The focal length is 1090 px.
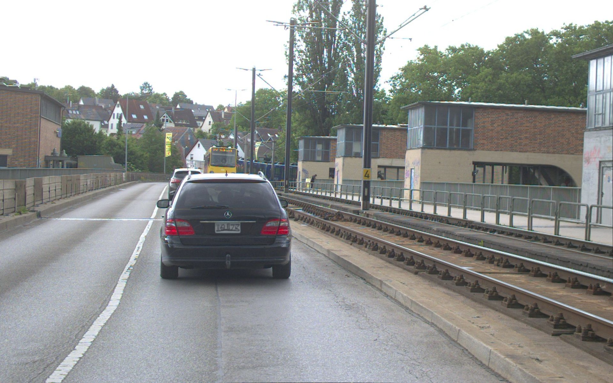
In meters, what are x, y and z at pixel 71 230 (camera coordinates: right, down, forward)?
(-5.33, 0.98, 25.00)

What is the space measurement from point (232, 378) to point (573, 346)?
10.4 feet

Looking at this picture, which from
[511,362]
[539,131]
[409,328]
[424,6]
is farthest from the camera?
[539,131]

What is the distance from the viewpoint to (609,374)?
833 cm

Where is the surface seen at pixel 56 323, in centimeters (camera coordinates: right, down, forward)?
(-245, 133, 1078)

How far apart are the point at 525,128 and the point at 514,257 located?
141 feet

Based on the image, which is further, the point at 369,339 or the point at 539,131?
the point at 539,131

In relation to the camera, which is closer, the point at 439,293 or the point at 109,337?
the point at 109,337

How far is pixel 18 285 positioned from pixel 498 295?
6078 mm

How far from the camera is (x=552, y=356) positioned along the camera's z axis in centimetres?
830

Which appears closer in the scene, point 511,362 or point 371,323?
point 511,362

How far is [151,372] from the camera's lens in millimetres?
8332

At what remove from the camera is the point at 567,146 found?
59.4 metres

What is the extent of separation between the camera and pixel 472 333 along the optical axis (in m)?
9.56

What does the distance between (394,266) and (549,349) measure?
254 inches

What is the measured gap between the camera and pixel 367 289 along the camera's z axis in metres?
14.1

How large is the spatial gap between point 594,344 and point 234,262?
553 cm

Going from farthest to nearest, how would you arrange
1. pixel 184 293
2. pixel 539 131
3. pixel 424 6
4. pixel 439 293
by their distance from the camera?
pixel 539 131 > pixel 424 6 > pixel 184 293 > pixel 439 293

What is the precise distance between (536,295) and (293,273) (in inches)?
127

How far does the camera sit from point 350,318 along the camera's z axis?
11596mm

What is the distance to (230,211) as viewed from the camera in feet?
45.1

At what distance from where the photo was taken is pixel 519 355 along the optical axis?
831cm

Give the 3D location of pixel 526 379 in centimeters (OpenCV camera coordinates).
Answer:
(154, 133, 760)
